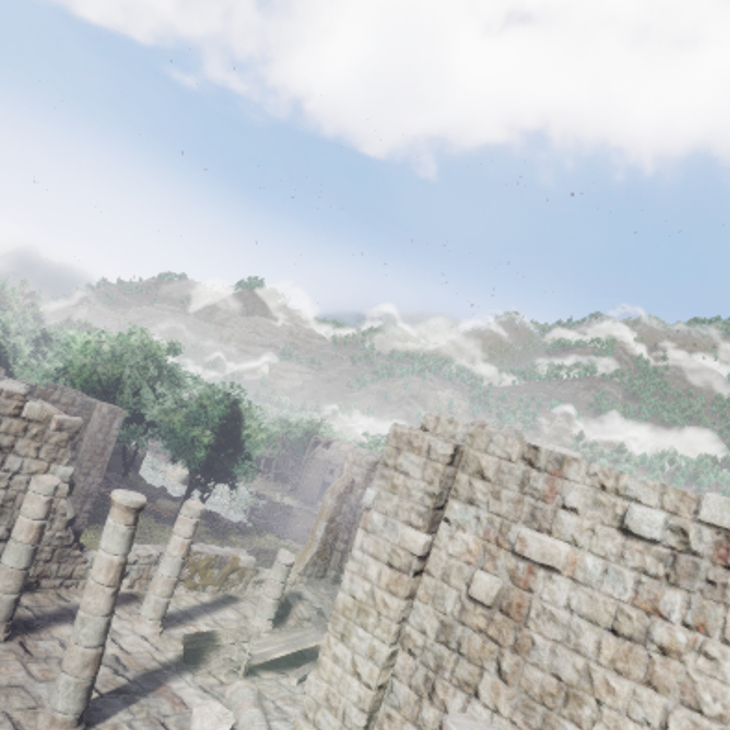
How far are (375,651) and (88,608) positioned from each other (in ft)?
15.4

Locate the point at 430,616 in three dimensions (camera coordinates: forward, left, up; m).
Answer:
(8.80, -1.02, -3.88)

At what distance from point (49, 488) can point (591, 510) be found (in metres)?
10.4

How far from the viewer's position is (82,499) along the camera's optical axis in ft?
89.6

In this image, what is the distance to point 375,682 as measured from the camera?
8.75 meters

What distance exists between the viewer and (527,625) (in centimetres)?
789

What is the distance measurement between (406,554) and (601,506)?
299cm

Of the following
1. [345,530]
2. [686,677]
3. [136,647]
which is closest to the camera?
[686,677]

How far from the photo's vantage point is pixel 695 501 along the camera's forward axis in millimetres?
7136

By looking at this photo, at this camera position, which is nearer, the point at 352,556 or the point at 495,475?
the point at 495,475

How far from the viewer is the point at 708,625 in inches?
261

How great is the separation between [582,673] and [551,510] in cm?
210

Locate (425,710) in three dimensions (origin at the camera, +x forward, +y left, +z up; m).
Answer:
(8.42, -0.90, -5.14)

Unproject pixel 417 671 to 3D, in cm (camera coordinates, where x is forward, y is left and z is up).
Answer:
(868, -81, -469)

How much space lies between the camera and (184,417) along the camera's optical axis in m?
34.2

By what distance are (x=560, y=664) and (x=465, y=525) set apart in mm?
2279

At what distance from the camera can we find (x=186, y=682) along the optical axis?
41.0ft

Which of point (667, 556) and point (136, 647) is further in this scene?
point (136, 647)

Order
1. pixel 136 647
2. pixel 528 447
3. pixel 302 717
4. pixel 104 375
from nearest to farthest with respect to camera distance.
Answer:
pixel 528 447 → pixel 302 717 → pixel 136 647 → pixel 104 375

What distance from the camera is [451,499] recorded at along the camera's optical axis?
9.19 metres

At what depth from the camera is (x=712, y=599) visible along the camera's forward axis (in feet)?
22.0

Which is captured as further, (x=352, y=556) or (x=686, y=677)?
(x=352, y=556)

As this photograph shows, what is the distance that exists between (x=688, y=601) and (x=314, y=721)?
607 centimetres
